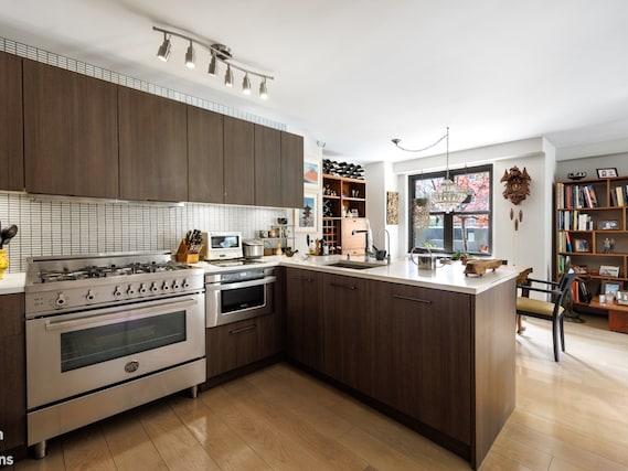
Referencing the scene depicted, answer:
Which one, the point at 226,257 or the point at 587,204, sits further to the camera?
the point at 587,204

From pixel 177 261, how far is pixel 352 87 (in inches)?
82.7

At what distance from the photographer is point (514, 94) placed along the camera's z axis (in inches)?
107

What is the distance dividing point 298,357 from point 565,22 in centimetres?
286

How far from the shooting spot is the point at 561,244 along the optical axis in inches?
169

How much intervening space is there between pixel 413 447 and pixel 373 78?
252 cm

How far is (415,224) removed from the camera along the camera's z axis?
223 inches

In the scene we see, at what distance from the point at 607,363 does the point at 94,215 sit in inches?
175

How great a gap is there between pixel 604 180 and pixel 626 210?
473 millimetres

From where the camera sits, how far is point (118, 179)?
219cm

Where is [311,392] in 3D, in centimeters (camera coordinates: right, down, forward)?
(-1, 115, 228)

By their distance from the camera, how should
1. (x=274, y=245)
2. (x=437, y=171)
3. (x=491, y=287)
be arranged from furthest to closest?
(x=437, y=171), (x=274, y=245), (x=491, y=287)

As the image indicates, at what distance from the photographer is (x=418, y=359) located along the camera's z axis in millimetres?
1732

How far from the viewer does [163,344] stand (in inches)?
81.7

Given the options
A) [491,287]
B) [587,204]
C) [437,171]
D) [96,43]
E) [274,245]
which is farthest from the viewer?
[437,171]

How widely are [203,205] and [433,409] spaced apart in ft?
8.00

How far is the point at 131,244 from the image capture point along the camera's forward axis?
2538mm

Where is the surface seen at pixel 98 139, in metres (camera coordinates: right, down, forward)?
(-1.44, -0.64, 2.10)

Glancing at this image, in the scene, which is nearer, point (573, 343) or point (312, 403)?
point (312, 403)

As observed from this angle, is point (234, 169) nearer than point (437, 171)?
Yes

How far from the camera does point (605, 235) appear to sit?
4238mm

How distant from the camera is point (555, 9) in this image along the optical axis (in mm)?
1645

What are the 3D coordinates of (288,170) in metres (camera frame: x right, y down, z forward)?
(-0.26, -0.68, 3.23)
